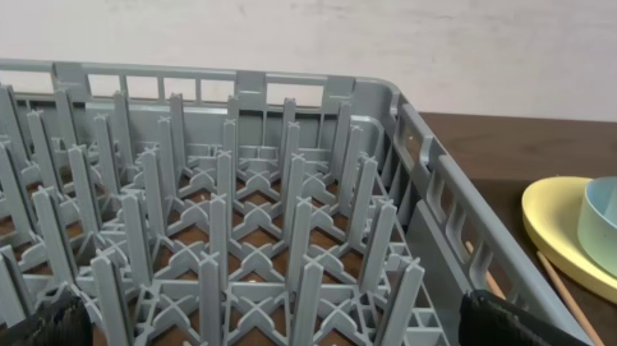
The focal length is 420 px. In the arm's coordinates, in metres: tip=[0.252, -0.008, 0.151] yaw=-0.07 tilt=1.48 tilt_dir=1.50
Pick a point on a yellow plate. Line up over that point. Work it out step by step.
Yellow plate: pixel (553, 194)
Where the gripper would land: below the picture
Error right in the picture ≈ 0.294 m
Error up in the picture ≈ 0.278 m
Picture right, in the arm's axes = (cos(yaw), sin(yaw)) = (cos(-0.07), sin(-0.07)) = (0.998, -0.070)
Picture up, in the arm's axes = (-sin(yaw), cos(yaw)) = (0.070, 0.998)
Move = error right × picture right + error up × picture up = 0.294 × (0.998, -0.070) + 0.278 × (0.070, 0.998) = (0.313, 0.257) m
Goal = tip + move = (0.252, -0.008) + (0.313, 0.257) = (0.565, 0.249) m
Distance to move = √(0.313² + 0.257²) = 0.405 m
Lined up before the move (within 0.02 m)? 0.405 ≥ 0.02, so no
